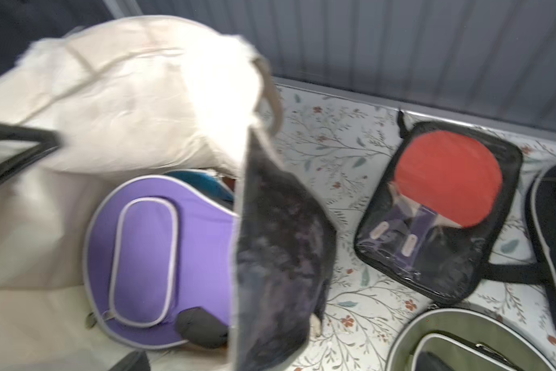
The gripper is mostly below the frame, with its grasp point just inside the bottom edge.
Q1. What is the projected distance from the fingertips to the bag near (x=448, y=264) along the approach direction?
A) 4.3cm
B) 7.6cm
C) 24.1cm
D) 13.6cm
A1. C) 24.1cm

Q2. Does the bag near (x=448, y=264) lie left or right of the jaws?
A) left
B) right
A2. B) right

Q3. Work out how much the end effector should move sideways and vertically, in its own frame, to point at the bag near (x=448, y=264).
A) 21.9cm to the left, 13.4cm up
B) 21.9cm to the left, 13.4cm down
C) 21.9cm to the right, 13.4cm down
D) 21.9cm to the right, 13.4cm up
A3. C) 21.9cm to the right, 13.4cm down

